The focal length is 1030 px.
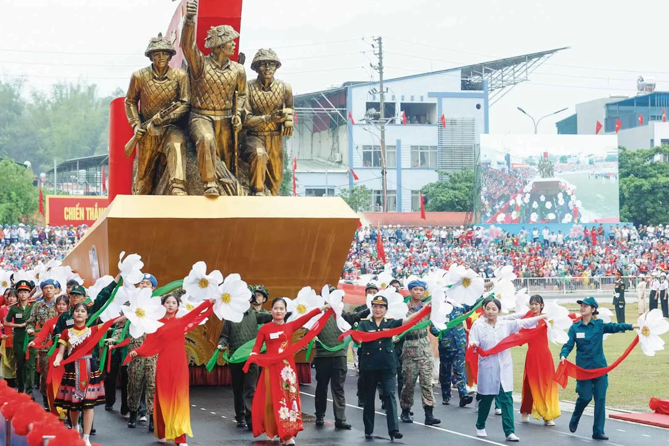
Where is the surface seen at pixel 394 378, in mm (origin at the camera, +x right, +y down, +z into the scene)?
(634, 1651, 10994)

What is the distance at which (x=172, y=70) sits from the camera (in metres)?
15.3

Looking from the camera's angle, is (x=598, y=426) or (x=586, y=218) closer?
(x=598, y=426)

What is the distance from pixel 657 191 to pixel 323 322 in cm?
4976

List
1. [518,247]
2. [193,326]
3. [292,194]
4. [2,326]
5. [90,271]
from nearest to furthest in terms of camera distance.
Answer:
[193,326]
[2,326]
[90,271]
[518,247]
[292,194]

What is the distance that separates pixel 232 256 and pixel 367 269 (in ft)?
76.3

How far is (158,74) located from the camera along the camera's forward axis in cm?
1524

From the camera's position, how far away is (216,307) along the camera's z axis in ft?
34.3

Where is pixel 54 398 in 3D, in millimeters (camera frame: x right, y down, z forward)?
(-2753, 1722, 10211)

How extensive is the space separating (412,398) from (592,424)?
208 centimetres

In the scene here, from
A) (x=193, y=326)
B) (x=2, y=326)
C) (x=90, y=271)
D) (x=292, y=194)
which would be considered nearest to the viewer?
(x=193, y=326)

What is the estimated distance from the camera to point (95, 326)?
420 inches

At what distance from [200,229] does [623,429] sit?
6.07 metres

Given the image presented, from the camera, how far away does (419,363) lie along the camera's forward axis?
12.3 m

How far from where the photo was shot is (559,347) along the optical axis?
21.6m

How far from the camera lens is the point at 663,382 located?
1551 centimetres

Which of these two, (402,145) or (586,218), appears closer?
(586,218)

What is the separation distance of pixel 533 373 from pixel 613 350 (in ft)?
31.5

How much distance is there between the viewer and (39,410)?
668 cm

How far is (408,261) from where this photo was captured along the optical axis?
1599 inches

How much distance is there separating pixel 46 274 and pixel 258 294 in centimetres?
550

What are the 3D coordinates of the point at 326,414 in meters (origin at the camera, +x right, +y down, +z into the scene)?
(-0.10, 2.38, 12.85)

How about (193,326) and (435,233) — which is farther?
(435,233)
